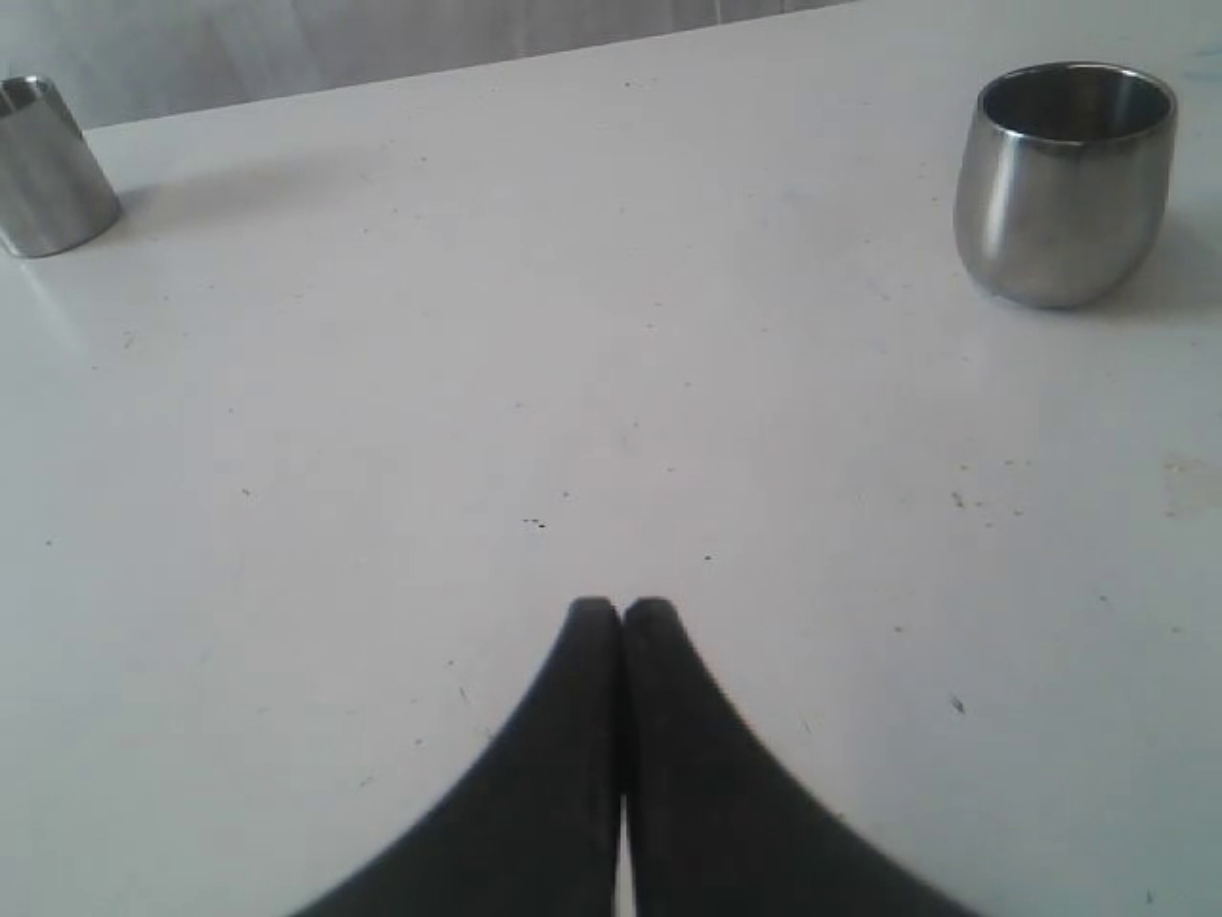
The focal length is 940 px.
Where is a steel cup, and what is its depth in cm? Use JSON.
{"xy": [1064, 180], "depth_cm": 33.3}
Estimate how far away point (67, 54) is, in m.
0.76
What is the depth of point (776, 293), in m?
0.41
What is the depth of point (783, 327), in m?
0.39
